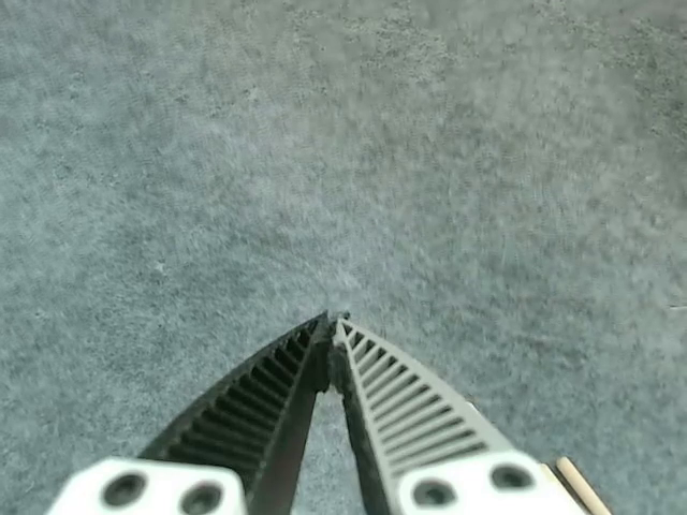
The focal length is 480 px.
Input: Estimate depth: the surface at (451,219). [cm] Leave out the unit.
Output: 23.3
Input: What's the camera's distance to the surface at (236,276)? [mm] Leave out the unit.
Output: 222
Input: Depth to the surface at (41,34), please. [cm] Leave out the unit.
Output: 28.9
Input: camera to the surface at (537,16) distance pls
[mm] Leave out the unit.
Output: 291
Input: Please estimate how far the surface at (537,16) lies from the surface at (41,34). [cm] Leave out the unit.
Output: 29.6
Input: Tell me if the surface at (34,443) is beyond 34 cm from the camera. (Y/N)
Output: N.
